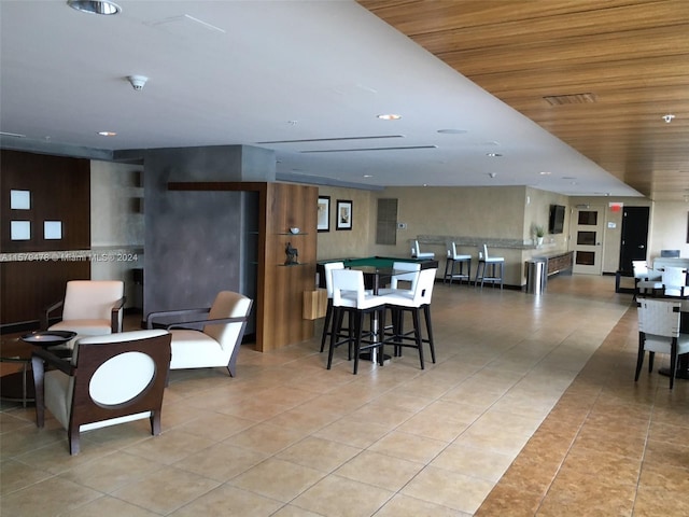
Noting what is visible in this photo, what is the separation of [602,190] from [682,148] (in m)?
9.73

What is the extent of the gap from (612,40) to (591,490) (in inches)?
99.2

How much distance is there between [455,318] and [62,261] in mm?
5849

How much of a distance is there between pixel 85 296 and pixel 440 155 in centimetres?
453

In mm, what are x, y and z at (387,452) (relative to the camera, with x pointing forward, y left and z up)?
(3754, -284, -1297)

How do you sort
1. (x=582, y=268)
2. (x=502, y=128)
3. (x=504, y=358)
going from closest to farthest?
(x=502, y=128) → (x=504, y=358) → (x=582, y=268)

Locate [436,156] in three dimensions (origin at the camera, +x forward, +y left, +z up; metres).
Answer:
(7.40, -1.21, 1.34)

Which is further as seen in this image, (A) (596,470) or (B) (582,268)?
(B) (582,268)

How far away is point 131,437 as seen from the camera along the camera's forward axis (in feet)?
12.8

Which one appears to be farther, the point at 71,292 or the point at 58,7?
the point at 71,292

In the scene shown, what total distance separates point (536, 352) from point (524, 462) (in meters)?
3.30

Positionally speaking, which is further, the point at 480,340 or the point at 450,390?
the point at 480,340

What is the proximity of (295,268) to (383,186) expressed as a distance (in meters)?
8.41

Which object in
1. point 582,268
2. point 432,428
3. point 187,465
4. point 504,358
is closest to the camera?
point 187,465

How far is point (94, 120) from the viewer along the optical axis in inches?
204

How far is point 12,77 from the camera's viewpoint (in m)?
3.53

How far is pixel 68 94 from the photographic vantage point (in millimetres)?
4043

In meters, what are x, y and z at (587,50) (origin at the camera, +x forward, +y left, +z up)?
(2.20, -0.95, 0.82)

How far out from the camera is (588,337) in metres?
7.76

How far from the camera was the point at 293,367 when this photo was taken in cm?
577

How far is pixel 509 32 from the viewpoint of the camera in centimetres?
204

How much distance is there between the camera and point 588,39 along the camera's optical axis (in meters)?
2.07

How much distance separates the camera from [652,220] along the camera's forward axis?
16469 mm
